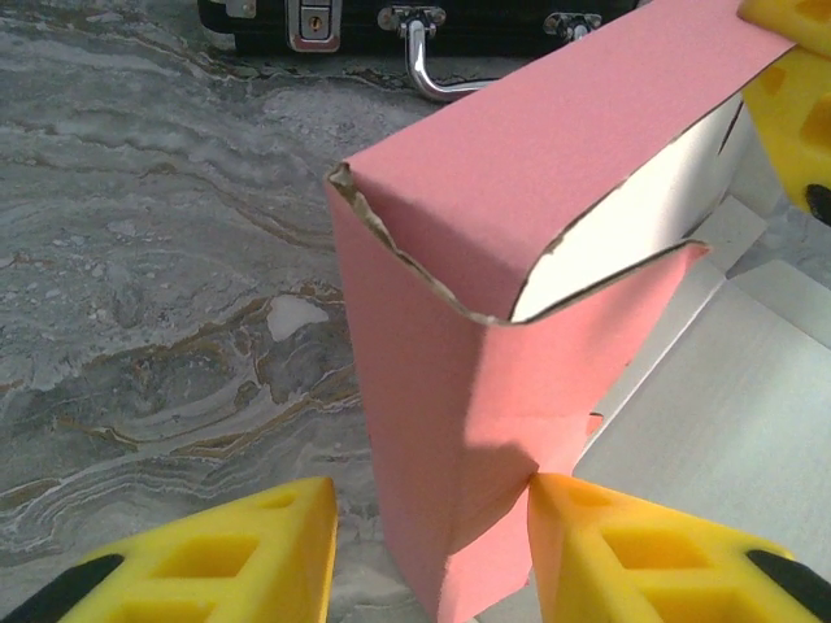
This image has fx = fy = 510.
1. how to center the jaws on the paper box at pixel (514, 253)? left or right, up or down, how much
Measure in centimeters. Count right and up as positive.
[0.9, 5.4]
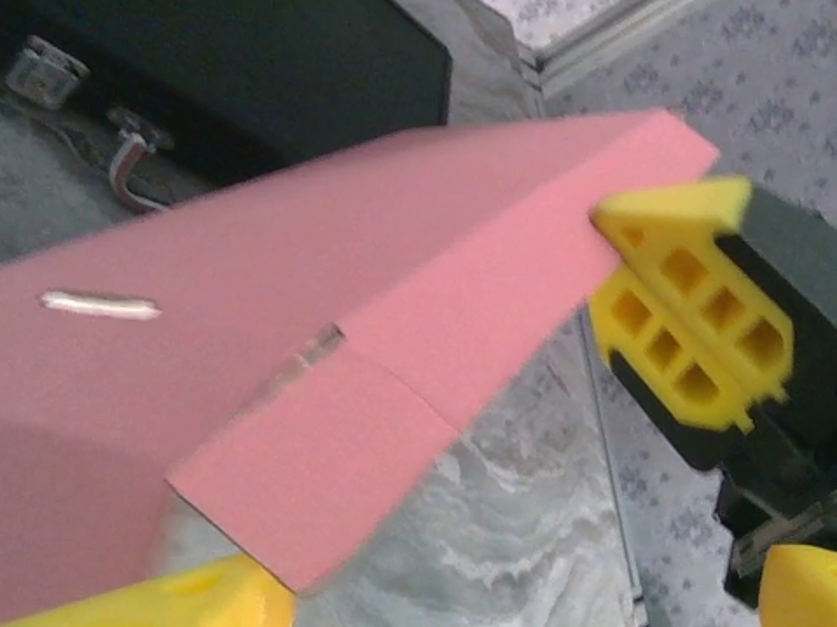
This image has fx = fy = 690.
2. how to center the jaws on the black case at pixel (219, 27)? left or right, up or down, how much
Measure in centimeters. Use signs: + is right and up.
[-17.6, 6.0]
